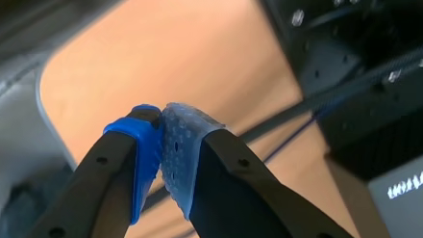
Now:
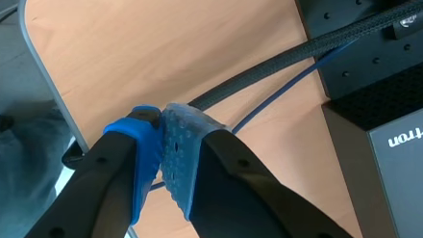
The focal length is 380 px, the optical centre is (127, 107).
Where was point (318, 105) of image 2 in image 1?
[320, 156]
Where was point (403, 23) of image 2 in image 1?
[389, 79]
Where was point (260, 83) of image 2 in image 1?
[261, 139]
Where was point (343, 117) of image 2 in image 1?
[345, 167]
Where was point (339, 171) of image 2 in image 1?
[349, 218]
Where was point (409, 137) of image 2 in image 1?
[406, 188]
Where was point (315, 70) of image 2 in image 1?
[314, 124]
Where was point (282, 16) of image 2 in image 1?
[276, 76]
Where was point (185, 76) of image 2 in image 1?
hidden
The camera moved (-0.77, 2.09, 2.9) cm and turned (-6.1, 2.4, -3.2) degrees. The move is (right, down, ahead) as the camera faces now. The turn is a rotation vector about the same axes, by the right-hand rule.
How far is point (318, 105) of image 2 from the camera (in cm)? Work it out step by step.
In image 1: (320, 156)
Lens distortion: small
Corrected for the turn = (320, 156) rotated by (6.1, -2.4, 3.2) degrees = (297, 125)
Parallax in x = 297 - 318 = -21 px
Pixels from centre = 297 - 127 = 170 px
Depth = (focal length * move right - pixels from centre * move ahead) / parallax = (380 * (-0.77) - 170 * 2.9) / (-21) = (-292.6 - 493) / (-21) = -785.6 / (-21) = 37.4 cm
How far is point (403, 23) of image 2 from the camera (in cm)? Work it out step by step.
In image 1: (389, 79)
Lens distortion: too large to triangulate
Depth by eye ≈ 32.6 cm
